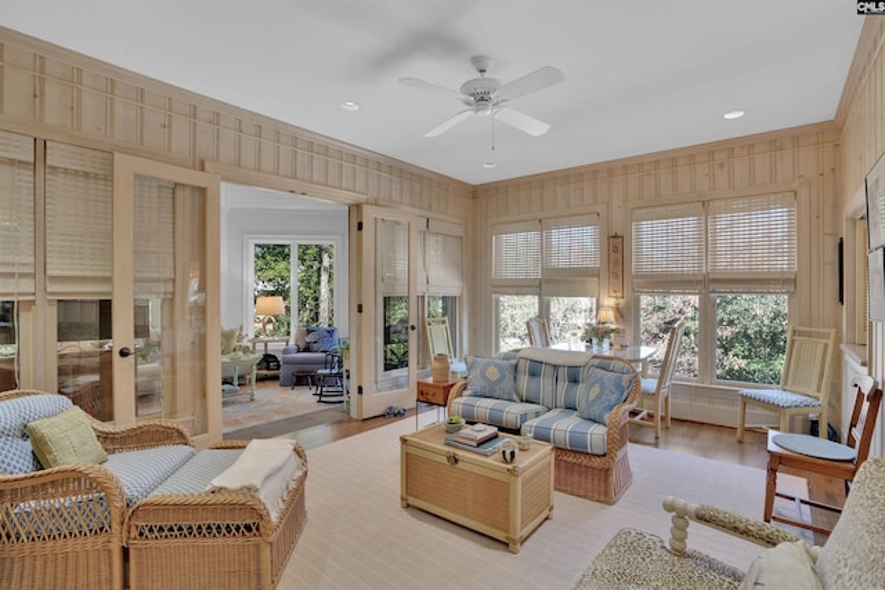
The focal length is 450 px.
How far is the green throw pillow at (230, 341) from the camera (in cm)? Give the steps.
Edge pixels: (229, 328), (229, 354)
Physical size ≈ 35.2 cm
Apparent size = 354 - 328 = 26 px
Depth = focal length * physical size / apparent size = 450 * 35.2 / 26 = 609.2 cm
